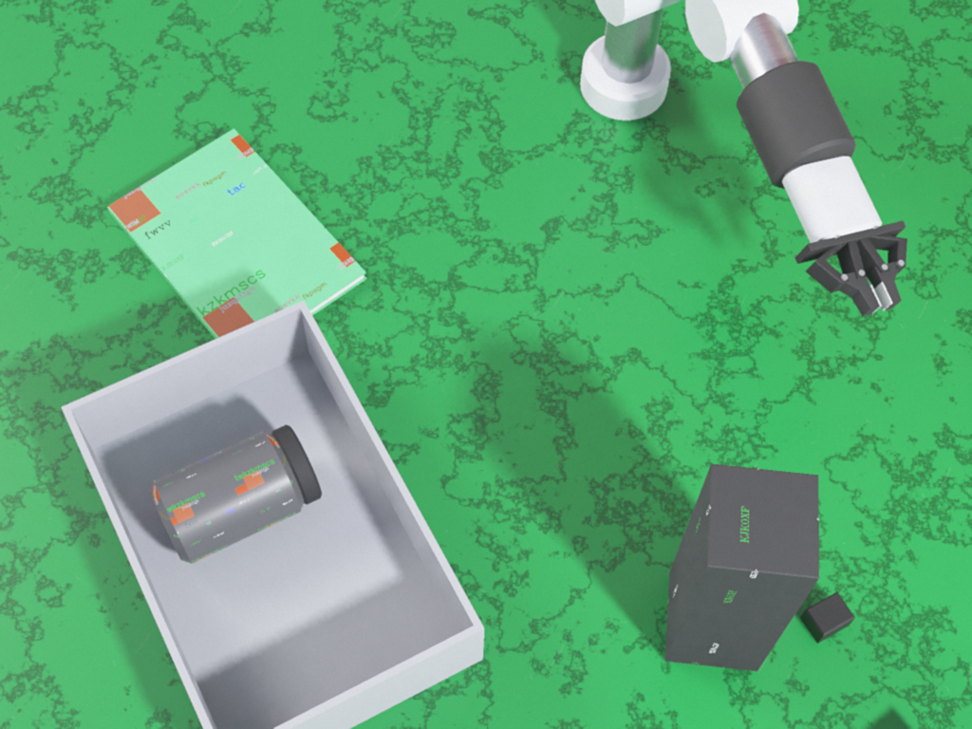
Prompt: what's the real distance the box near <742, 566> to the jar near <235, 493>
Use centimeters.
Response: My estimate is 38.3 cm.

Prompt: At what distance from the camera does pixel <270, 654> appear (centimeters)?
Response: Pixel <270, 654> sits about 105.9 cm away.

Prompt: how far between the block near <827, 617> and the book near <234, 238>
Use centimeters.
Response: Straight line: 57.7 cm.

Prompt: Out of pixel <177, 258> and the box near <742, 566>, which is closer in?
Response: That would be the box near <742, 566>.

Prompt: Would you say the block near <827, 617> lies more than 230 cm from where the camera is?
Response: no

